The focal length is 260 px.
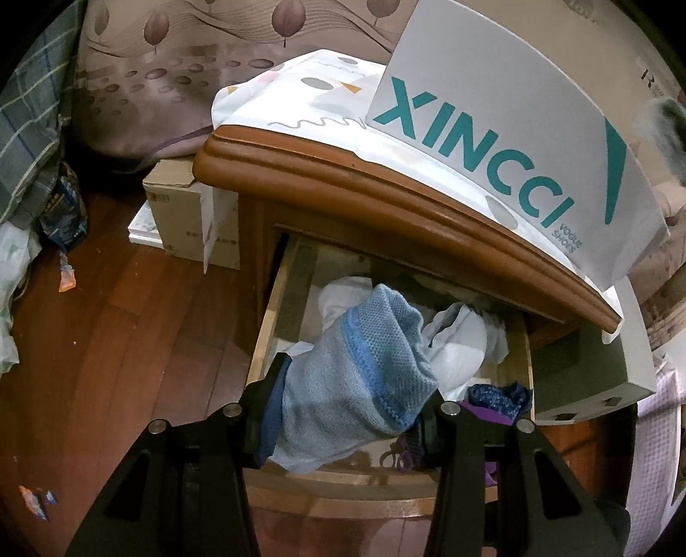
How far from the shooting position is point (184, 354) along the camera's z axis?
48.0 centimetres

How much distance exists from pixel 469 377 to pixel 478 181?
0.21 metres

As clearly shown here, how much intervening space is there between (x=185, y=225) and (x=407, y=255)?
0.48 metres

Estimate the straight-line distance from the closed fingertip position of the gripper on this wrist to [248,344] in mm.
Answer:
460

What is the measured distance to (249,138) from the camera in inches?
4.66

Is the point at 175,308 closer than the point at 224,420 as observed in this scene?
No

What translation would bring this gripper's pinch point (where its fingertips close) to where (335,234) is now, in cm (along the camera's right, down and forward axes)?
(-0.5, -7.8, 6.9)

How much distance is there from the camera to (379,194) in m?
0.13

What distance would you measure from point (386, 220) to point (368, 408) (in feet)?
0.32

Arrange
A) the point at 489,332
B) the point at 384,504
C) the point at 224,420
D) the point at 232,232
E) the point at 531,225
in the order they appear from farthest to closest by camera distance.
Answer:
the point at 232,232
the point at 489,332
the point at 531,225
the point at 384,504
the point at 224,420

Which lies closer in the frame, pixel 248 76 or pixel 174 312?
pixel 248 76

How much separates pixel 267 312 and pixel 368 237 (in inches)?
4.52

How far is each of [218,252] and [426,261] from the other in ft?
1.61

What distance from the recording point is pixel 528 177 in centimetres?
13.9

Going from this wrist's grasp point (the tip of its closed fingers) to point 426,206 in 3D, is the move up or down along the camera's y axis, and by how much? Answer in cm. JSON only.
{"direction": "up", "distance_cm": 8.2}

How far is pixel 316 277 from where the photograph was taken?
1.145 ft

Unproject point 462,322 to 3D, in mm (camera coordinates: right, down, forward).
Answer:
(129, 34, 263)

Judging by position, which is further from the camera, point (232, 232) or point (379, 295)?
point (232, 232)

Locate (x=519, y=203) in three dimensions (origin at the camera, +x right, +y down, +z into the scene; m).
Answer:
(0.133, -0.066, 0.158)

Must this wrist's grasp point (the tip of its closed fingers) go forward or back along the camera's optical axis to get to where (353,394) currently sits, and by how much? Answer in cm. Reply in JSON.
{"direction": "back", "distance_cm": 5.1}

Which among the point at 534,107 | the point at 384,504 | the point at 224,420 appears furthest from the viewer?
the point at 384,504

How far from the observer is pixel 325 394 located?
0.09 metres

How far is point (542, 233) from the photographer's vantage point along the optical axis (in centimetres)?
16.6

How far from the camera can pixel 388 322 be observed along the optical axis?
84mm

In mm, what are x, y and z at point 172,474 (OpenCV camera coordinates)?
(-49, 53, 51)

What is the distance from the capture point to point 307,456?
0.10m

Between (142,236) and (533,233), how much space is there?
0.77 m
